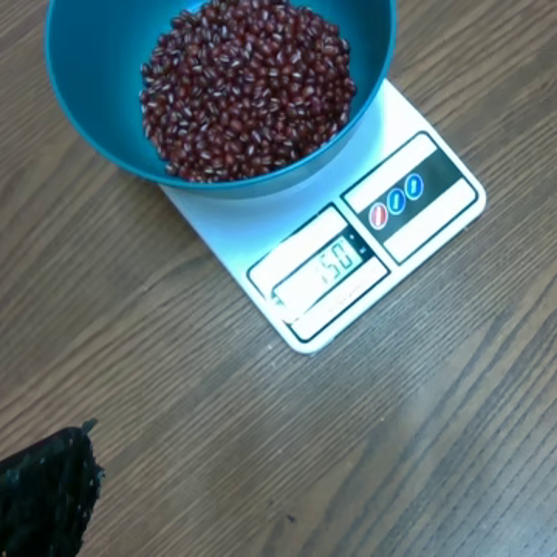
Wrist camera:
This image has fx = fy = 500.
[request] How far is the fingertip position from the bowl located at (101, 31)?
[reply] 27.1 centimeters
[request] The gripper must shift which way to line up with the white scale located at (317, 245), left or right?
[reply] left
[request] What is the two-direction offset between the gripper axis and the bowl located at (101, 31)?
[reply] 12.8 centimeters left; 7.4 centimeters up
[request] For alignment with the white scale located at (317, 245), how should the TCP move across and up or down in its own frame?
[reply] 1.4 centimeters left; 4.1 centimeters down
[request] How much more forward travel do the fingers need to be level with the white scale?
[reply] 20.7 centimeters
